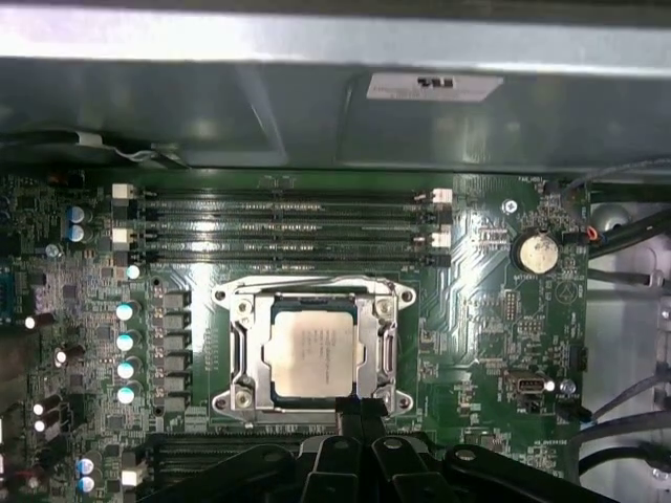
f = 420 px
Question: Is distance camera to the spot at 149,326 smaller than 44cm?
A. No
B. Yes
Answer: B

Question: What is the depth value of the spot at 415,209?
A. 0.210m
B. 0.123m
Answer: A

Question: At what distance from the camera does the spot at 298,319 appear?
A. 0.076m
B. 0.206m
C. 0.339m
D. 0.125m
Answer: B

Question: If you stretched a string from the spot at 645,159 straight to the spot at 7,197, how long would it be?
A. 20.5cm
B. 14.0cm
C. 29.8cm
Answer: C

